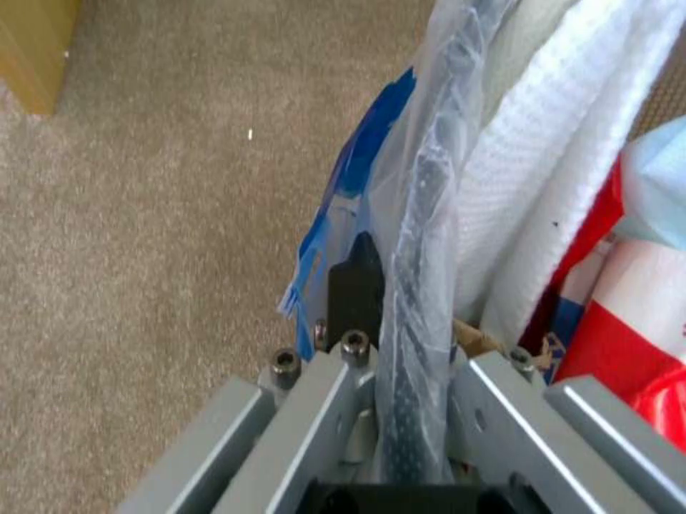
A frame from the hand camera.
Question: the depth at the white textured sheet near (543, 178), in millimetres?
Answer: I'd estimate 117 mm.

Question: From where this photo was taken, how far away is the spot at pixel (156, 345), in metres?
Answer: The depth is 0.340 m.

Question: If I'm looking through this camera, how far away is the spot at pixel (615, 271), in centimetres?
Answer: I'd say 11.8 cm.

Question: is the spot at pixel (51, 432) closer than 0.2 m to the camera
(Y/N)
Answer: N.

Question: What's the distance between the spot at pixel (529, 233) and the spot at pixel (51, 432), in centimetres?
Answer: About 39.1 cm, straight-line.

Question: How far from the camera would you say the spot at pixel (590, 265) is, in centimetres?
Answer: Depth: 12.7 cm.

